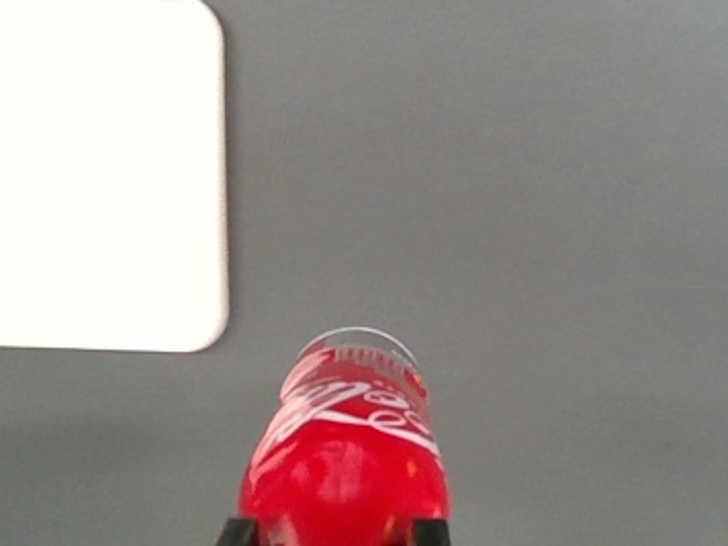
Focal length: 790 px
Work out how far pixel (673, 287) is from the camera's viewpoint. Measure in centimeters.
approx. 58.7 cm
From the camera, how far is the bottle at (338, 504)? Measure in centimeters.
approx. 16.2 cm
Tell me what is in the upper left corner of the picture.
It is a plain, bright white flat object with rounded corners.
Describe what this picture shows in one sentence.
A red Coca-Cola container with white lettering sits between dark gripper tips over a plain grey surface, with a white round-cornered object at the upper left.
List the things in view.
red Coca-Cola container, white round-cornered object, dark gripper tips, grey surface
